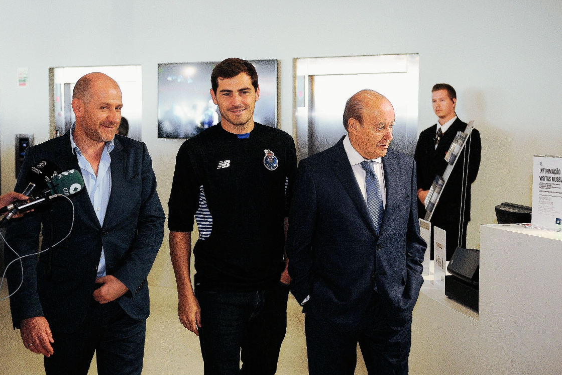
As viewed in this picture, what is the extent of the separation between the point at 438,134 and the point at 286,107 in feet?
5.09

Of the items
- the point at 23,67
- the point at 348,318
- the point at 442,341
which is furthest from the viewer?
the point at 23,67

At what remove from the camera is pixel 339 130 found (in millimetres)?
5463

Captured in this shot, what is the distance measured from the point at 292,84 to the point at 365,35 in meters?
0.86

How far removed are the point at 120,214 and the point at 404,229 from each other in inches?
42.8

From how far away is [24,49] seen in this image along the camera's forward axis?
20.2 ft

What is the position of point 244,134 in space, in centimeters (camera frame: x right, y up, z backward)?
(-15, 22, -224)

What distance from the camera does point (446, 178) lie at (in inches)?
119

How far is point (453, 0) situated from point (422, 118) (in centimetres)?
110

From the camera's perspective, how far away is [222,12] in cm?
548

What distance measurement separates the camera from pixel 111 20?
5830mm

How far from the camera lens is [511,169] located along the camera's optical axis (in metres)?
4.82

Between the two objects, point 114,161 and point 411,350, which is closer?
point 114,161

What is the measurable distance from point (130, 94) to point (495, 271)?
4760mm

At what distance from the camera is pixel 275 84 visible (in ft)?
17.5

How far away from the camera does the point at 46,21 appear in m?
6.04

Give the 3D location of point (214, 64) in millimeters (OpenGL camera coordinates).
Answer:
(-703, 1292, -5563)

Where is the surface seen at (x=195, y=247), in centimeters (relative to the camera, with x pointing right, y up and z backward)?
(-37, -25, -225)

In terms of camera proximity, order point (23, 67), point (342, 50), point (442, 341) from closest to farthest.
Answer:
point (442, 341)
point (342, 50)
point (23, 67)

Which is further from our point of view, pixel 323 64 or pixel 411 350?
pixel 323 64

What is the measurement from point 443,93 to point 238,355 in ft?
10.9

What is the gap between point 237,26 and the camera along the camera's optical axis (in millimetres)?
5444

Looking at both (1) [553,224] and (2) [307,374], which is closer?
(1) [553,224]
